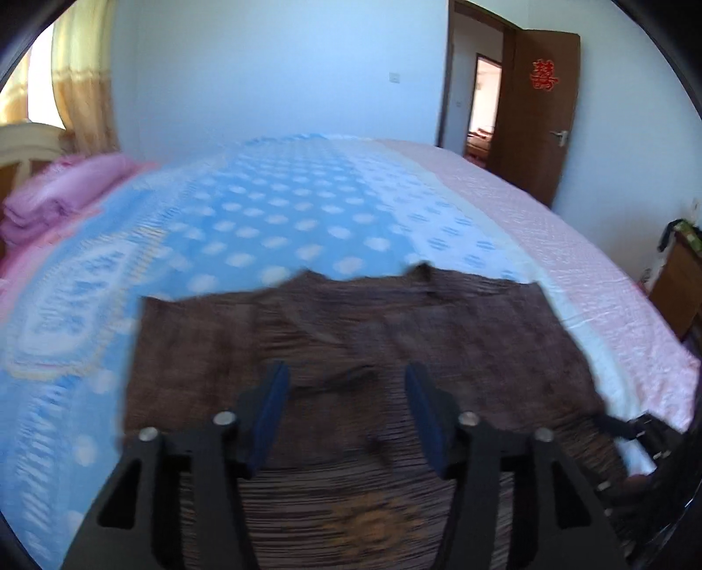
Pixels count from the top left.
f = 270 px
Seen from the camera, point [195, 109] lies at a depth of 132.6 centimetres.
The camera depth at point [304, 81] is 143.3 centimetres.
The z-distance from the camera to point [269, 485] is 12.6 centimetres.
Looking through the camera, point [261, 172] is about 54.9 centimetres away.
From the lens, point [131, 218] is about 39.0 centimetres away.
From point [269, 485] to point [261, 172] it is 59.9 centimetres.
The picture puts point [443, 274] at a depth of 25.2 centimetres.
